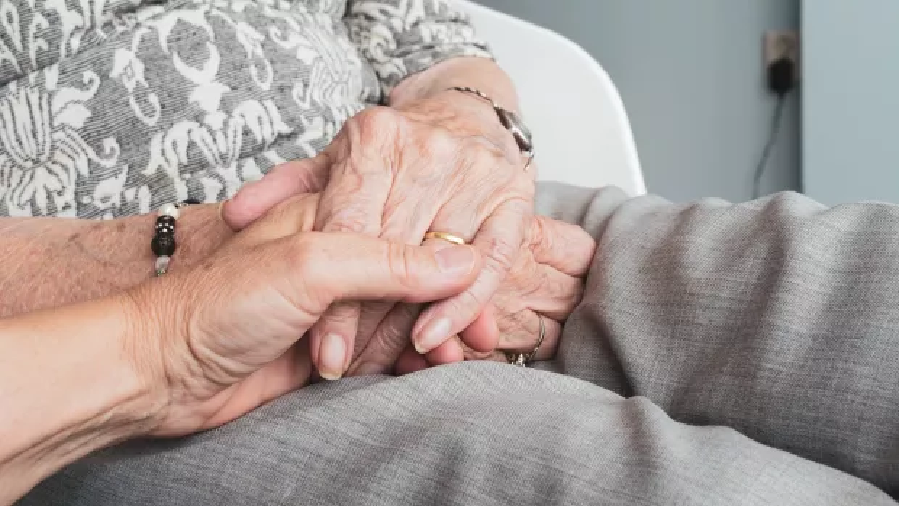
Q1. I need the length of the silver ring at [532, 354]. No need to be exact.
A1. About 2 centimeters, I think.

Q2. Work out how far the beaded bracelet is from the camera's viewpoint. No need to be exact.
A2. It's roughly 62 centimeters from the lens.

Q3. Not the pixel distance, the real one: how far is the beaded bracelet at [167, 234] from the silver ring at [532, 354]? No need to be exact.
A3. Just about 17 centimeters.

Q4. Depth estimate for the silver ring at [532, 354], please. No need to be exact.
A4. Its depth is about 66 centimeters.

